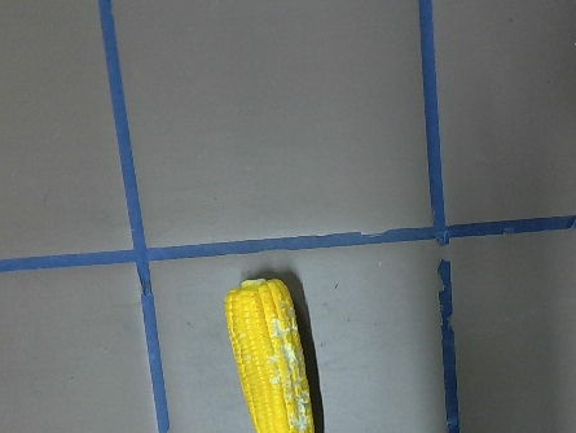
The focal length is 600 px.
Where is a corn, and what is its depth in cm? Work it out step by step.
Pixel: (263, 332)
Edges: (246, 399), (307, 386)
Size in pixels = sqrt((307 - 246)^2 + (399 - 386)^2) = 62 px
Actual size ≈ 4.6 cm
Depth = focal length * actual size / size in pixels = 600 * 4.6 / 62 = 44.5 cm
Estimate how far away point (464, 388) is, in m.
0.488
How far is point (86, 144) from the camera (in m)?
0.464
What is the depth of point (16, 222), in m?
0.476
